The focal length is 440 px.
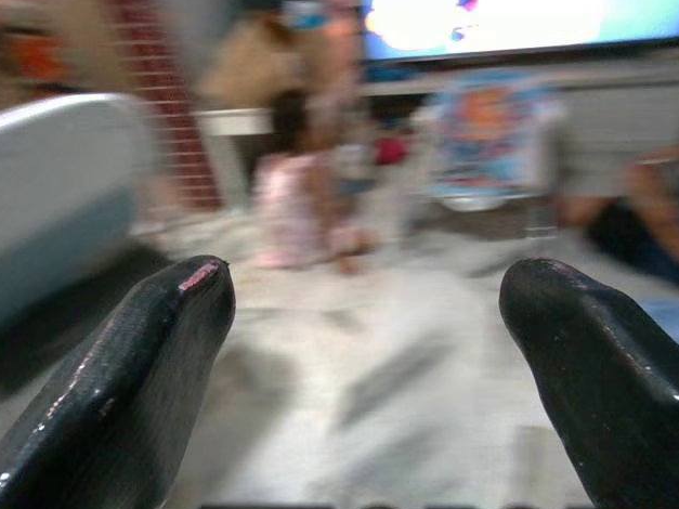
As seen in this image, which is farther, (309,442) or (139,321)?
(309,442)

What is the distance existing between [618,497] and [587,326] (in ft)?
0.086

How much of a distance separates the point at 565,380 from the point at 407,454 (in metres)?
0.879

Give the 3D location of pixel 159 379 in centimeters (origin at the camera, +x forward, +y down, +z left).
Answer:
(6.4, 1.8, 2.6)

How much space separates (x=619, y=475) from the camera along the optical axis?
0.214 feet

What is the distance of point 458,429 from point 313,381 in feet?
1.115

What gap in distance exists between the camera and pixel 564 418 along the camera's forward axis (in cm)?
7.9

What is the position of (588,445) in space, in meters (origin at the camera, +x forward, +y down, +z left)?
(0.072, 0.032, -0.041)

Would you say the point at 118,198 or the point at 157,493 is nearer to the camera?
the point at 157,493

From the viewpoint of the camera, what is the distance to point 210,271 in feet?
0.280

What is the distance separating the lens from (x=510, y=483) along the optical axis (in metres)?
0.810

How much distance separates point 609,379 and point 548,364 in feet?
0.056

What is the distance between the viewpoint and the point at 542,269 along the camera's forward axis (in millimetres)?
91

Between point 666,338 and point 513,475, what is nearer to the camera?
point 666,338

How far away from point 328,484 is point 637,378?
35.02 inches

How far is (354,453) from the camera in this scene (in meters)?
0.882

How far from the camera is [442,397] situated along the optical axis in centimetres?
95.3

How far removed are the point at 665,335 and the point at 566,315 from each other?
15 mm

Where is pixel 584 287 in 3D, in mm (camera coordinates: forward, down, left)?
(75, 6, -42)

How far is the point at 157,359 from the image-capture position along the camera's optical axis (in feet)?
0.209

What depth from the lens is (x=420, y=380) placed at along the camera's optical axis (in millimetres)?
995
